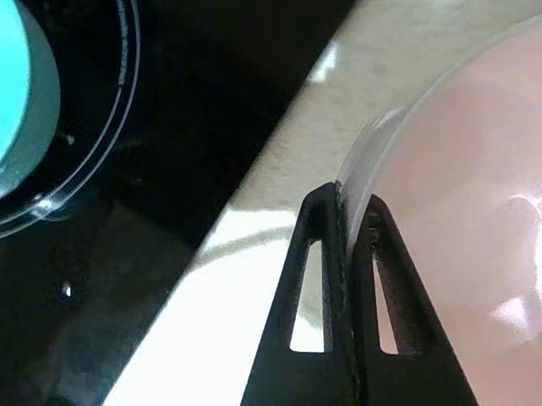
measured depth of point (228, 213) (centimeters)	24.7
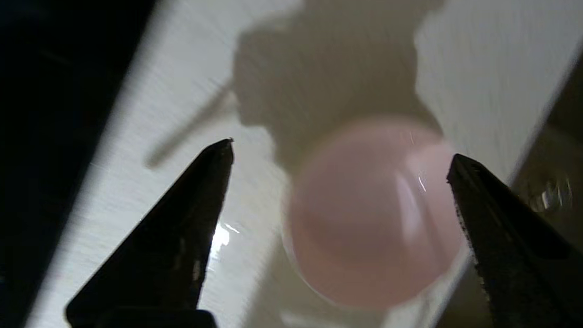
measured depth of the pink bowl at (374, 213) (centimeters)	26.8
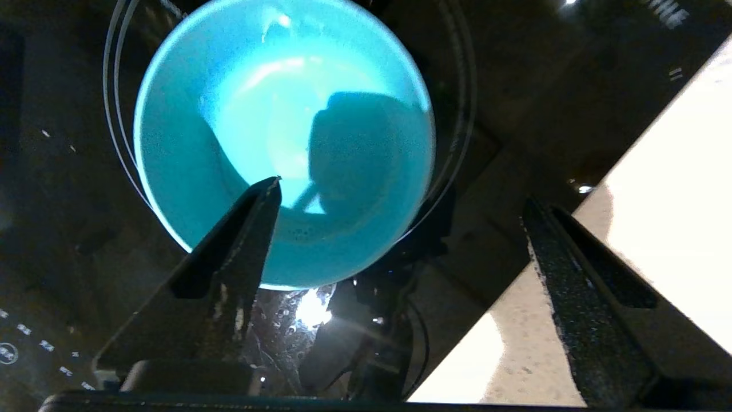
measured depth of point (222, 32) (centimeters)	14.8
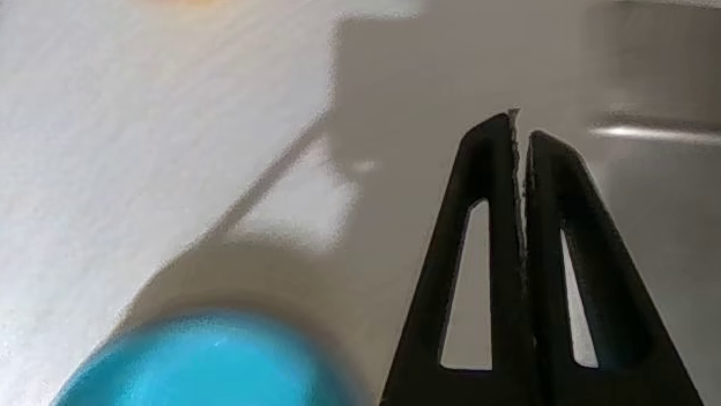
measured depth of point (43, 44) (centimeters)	35.5
